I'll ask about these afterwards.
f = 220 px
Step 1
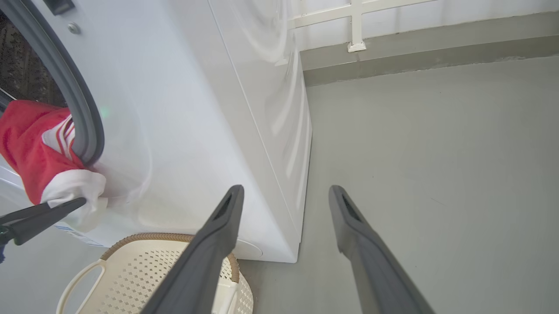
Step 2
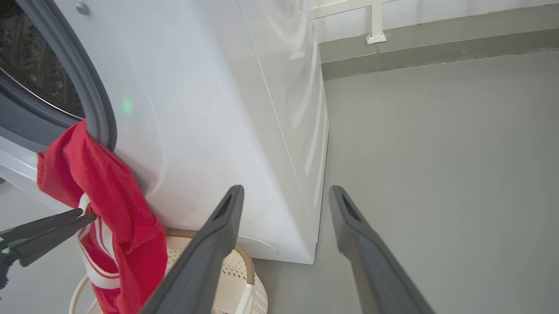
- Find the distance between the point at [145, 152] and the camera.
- The estimated depth of the point at [145, 152] from the camera is 10.3 inches.
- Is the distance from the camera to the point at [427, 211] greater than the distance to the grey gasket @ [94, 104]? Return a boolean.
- True
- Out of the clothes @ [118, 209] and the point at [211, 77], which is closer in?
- Out of the clothes @ [118, 209] and the point at [211, 77], closest to the camera is the point at [211, 77].
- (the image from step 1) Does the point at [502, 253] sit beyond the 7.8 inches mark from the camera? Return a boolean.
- True
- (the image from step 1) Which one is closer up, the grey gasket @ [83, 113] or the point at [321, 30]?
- For the grey gasket @ [83, 113] versus the point at [321, 30], closer to the camera is the grey gasket @ [83, 113].
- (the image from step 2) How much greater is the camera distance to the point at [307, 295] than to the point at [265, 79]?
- The difference in camera distance, the point at [307, 295] minus the point at [265, 79], is 7.9 inches.
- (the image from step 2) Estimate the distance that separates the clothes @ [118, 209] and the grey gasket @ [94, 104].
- The distance separating the clothes @ [118, 209] and the grey gasket @ [94, 104] is roughly 5.6 inches.
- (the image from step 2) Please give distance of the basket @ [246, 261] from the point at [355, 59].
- Going straight from the basket @ [246, 261] to the point at [355, 59] covers 35.9 inches.
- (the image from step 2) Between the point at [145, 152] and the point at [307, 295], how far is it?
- As the crow flies, the point at [307, 295] to the point at [145, 152] is 14.4 inches.
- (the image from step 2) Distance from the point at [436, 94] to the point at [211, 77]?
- The real-world distance between the point at [211, 77] and the point at [436, 94] is approximately 31.8 inches.
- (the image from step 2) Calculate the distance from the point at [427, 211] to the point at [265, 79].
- Measured point to point, the point at [427, 211] and the point at [265, 79] are 17.3 inches apart.
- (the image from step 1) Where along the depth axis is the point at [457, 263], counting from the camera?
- The depth of the point at [457, 263] is 15.0 inches.
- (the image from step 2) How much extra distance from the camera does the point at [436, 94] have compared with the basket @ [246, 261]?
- The distance from the camera to the point at [436, 94] exceeds that to the basket @ [246, 261] by 14.8 inches.
